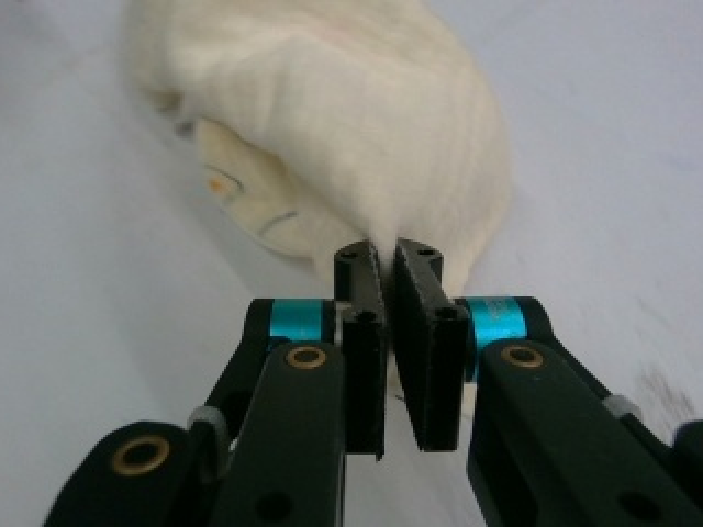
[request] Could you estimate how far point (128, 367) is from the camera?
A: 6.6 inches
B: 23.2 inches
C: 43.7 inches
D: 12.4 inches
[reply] A: 6.6 inches
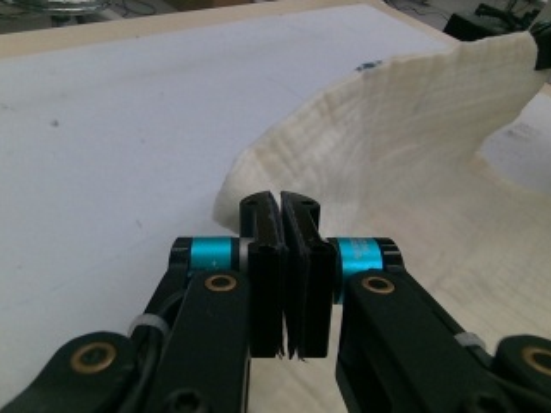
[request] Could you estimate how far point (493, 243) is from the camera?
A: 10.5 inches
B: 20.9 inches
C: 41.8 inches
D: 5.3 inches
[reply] A: 10.5 inches
